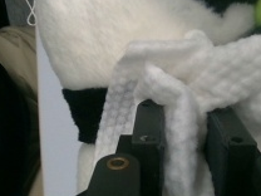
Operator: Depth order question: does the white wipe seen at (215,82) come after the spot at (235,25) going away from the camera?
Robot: No.
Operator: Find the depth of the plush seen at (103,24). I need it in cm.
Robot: The depth is 13.0 cm.
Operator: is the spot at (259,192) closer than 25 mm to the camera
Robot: No.
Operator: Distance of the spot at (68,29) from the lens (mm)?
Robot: It's about 133 mm away.
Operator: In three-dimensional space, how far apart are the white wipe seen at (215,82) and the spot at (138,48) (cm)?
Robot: Somewhere around 2.8 cm.
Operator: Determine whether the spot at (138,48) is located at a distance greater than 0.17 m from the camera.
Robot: No.
